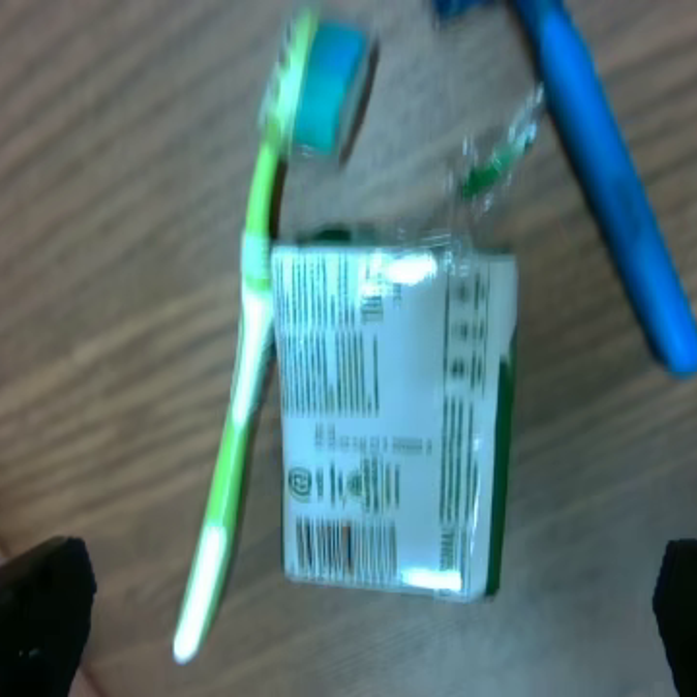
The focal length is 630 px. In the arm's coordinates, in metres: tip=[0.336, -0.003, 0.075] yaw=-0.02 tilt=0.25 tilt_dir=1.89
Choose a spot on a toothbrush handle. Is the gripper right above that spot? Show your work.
Toothbrush handle: pixel (595, 146)
Spot straight below the gripper: (385, 445)
Offset right in the image ~ 0.049 m
Offset up in the image ~ 0.070 m
Image right, in the arm's axes = (cos(yaw), sin(yaw)) = (cos(-0.02), sin(-0.02)) = (1.000, -0.020)
Image up, in the arm's axes = (-sin(yaw), cos(yaw)) = (0.020, 1.000)
Move = offset right * image right + offset up * image up = 0.049 * (1.000, -0.020) + 0.070 * (0.020, 1.000) = (0.050, 0.069) m
Goal = tip + move = (0.336, -0.003) + (0.050, 0.069) = (0.386, 0.066) m
Length of the move = sqrt(0.050**2 + 0.069**2) = 0.085 m
Lined up (within 0.02 m)? 0.085 >= 0.02, so no
